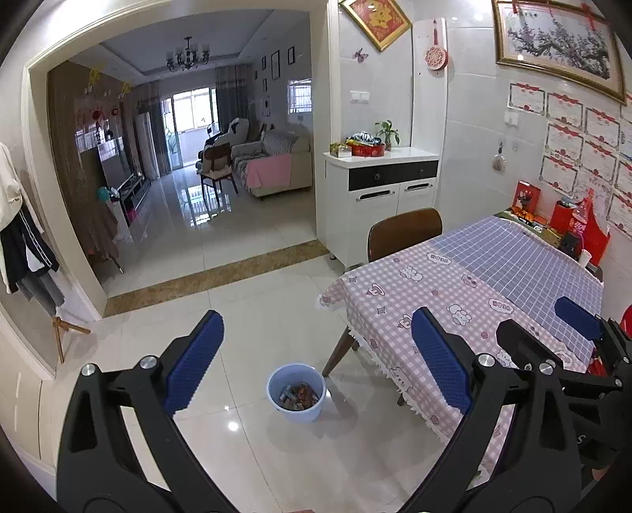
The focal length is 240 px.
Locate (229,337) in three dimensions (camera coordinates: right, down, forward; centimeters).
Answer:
(-53.4, 56.8, 133.6)

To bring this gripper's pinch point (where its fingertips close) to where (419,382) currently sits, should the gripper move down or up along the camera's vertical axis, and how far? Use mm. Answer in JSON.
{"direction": "down", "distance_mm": 264}

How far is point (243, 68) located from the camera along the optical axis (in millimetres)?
4563

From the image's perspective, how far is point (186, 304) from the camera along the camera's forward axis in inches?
61.29

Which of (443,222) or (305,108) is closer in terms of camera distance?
(443,222)

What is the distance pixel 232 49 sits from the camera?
334.3 cm

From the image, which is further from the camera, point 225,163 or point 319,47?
point 225,163

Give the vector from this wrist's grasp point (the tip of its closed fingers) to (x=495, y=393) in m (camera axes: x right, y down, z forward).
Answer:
(0.058, 0.014, -0.078)

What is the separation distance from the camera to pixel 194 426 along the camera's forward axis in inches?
32.44

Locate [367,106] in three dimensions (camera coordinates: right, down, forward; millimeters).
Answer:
(357, -988, 1540)

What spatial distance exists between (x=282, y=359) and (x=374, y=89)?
1.868 metres

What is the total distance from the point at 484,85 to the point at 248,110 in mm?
5461

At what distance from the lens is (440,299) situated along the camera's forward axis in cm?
63.2

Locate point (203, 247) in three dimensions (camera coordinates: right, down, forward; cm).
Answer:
(-111.8, 3.7, 221.3)

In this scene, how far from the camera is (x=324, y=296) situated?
82.2 centimetres

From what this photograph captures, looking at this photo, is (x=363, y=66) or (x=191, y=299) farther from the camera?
(x=191, y=299)

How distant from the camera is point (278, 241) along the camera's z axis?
2.249 m

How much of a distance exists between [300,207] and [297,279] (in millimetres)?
1291

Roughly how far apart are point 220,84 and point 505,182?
589.8 centimetres

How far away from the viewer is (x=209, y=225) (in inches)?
101.90

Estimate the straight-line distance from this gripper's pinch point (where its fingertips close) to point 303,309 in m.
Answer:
1.460

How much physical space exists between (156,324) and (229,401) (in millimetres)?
819

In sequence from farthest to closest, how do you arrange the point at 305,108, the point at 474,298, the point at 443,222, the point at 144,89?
the point at 144,89, the point at 305,108, the point at 443,222, the point at 474,298

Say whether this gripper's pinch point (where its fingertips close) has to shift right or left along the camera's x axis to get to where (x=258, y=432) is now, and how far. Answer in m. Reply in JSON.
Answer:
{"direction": "left", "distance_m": 0.274}

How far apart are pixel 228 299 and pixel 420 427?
143.8 centimetres

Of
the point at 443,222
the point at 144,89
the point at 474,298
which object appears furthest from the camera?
the point at 144,89

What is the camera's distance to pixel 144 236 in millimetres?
2461
